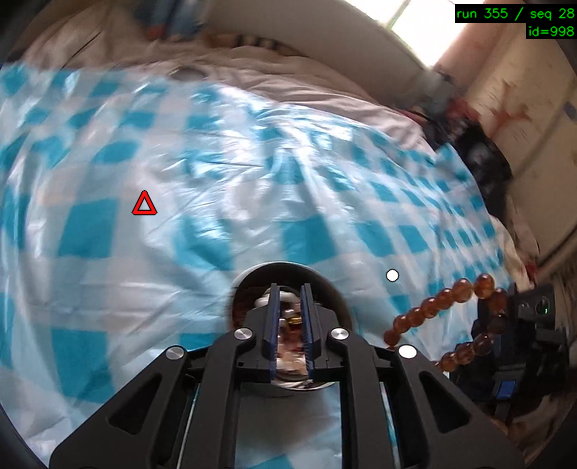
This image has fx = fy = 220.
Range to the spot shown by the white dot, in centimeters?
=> 25 centimetres
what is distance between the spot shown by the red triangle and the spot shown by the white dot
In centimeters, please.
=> 28 centimetres
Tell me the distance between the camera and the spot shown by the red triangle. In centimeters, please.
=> 17 centimetres
